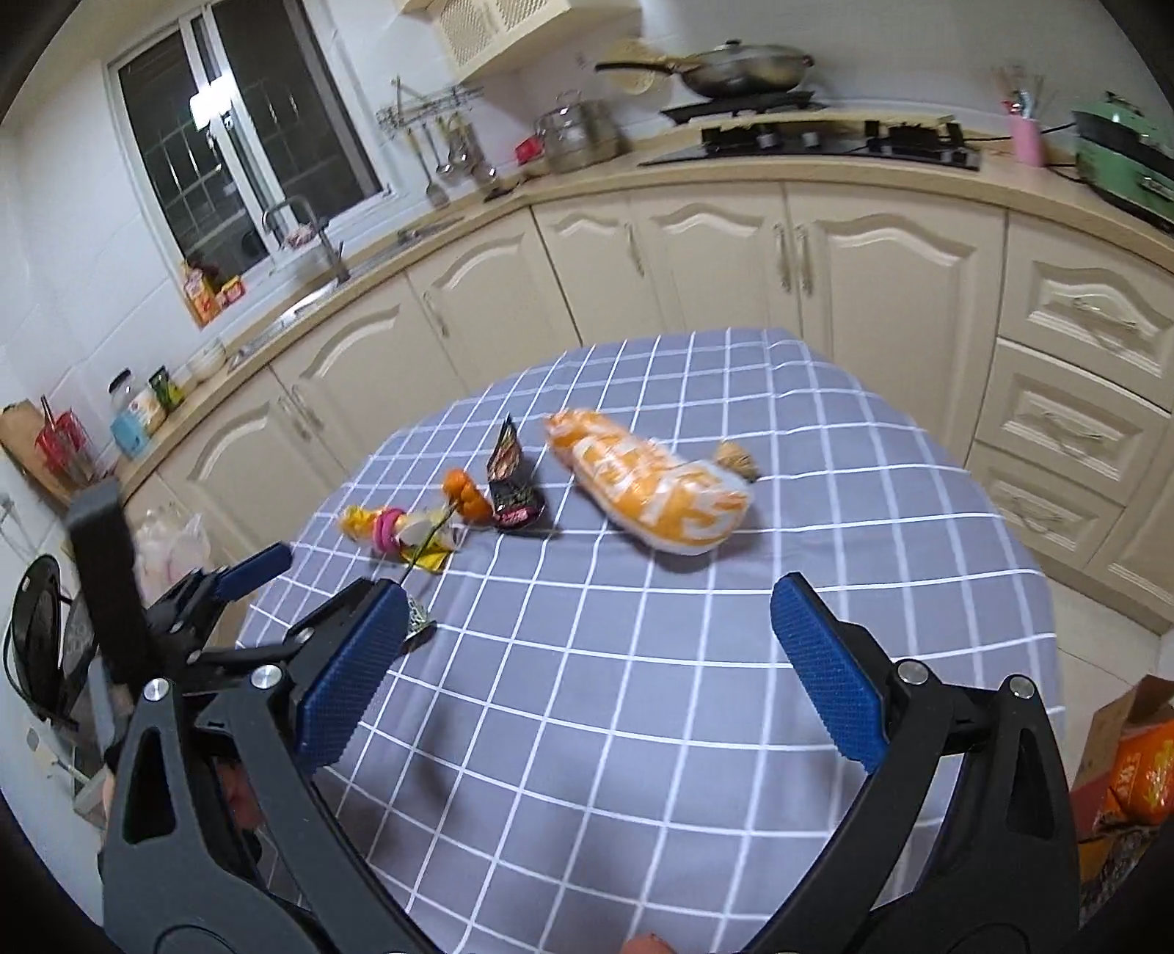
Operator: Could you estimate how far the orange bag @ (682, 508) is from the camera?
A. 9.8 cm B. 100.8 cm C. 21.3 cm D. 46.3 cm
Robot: C
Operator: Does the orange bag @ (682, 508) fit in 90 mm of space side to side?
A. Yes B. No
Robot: A
